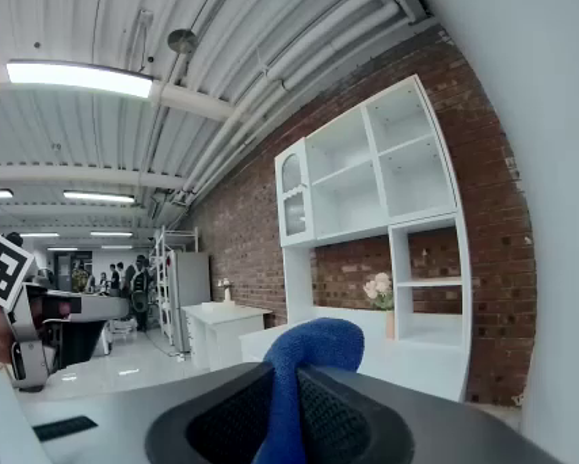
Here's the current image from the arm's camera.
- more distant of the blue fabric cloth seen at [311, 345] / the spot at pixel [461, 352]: The spot at pixel [461, 352].
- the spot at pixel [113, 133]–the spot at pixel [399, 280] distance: 3.30 metres.
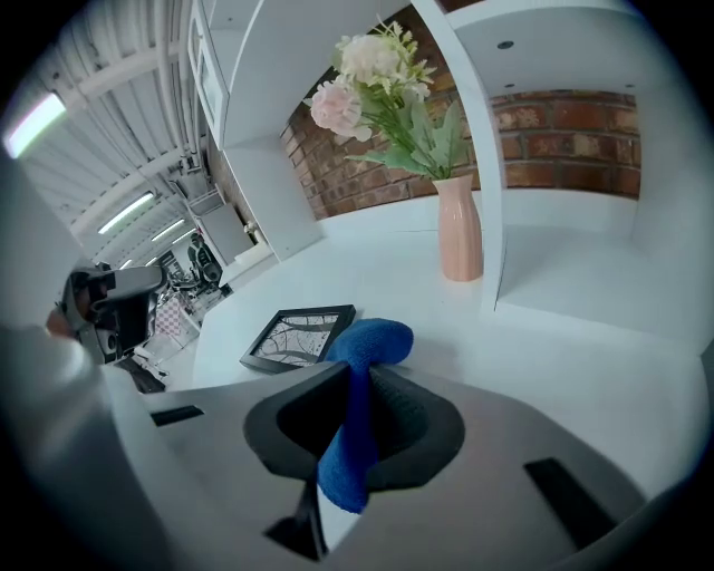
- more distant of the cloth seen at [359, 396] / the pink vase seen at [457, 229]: The pink vase.
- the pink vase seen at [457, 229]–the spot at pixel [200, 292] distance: 4.92 metres.
